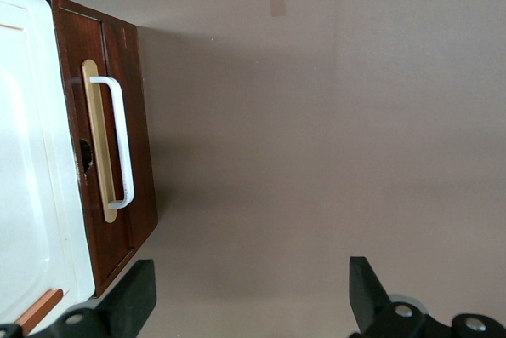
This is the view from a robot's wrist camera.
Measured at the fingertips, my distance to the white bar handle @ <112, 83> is 32.5cm.
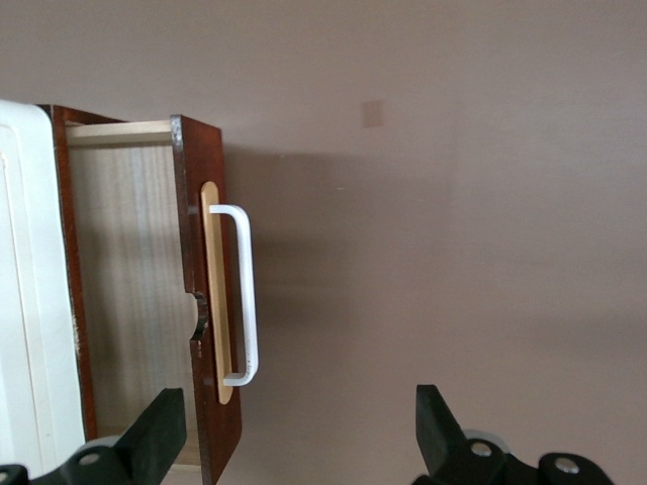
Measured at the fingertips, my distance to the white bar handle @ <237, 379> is 21.2cm.
